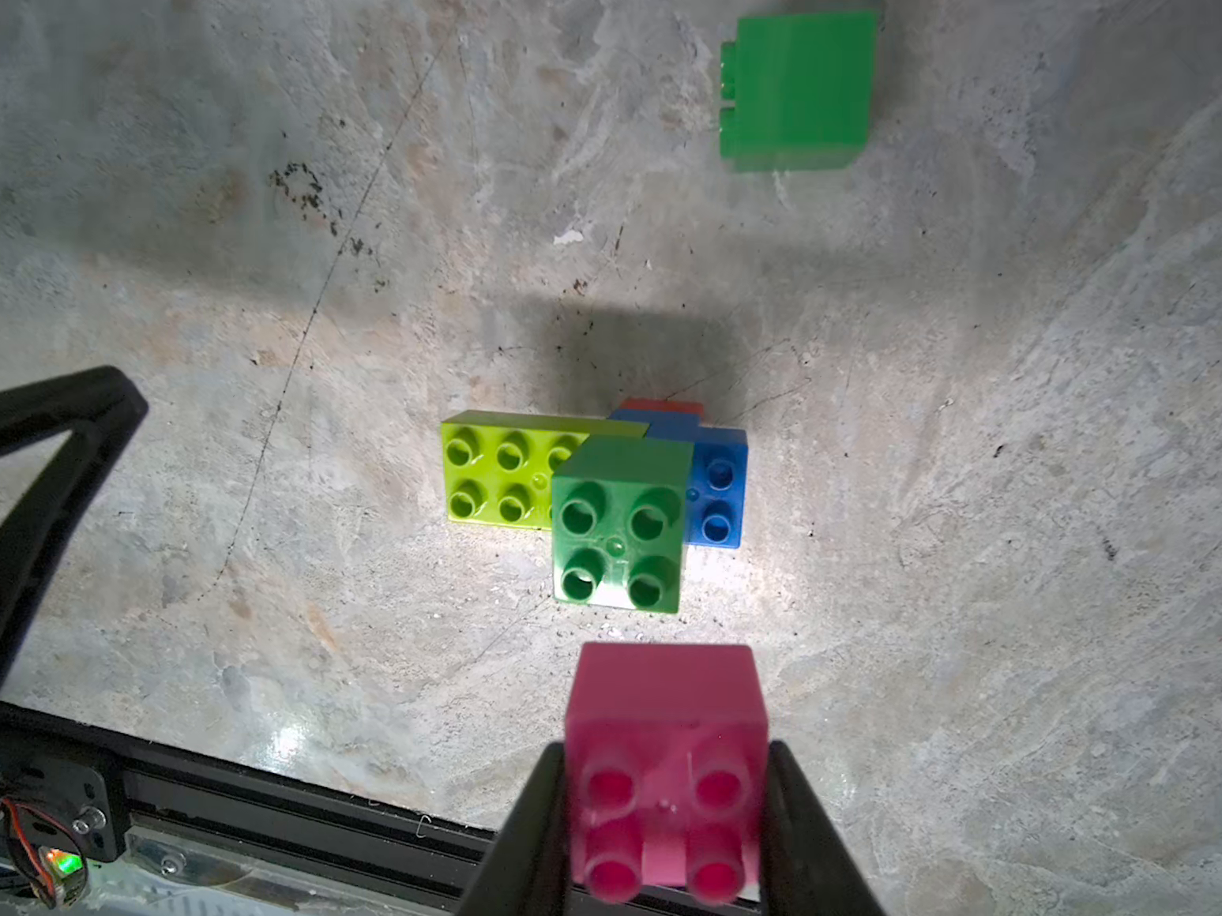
Input: With focus locked on the green brick at (622, 485), does the pink brick at (664, 708) sit behind the focus or in front of the focus?
Output: In front of the focus.
Input: If a background remover erased everything farther away than the nearer of the pink brick at (664, 708) and the green brick at (622, 485), would the pink brick at (664, 708) survive?
Output: Yes.
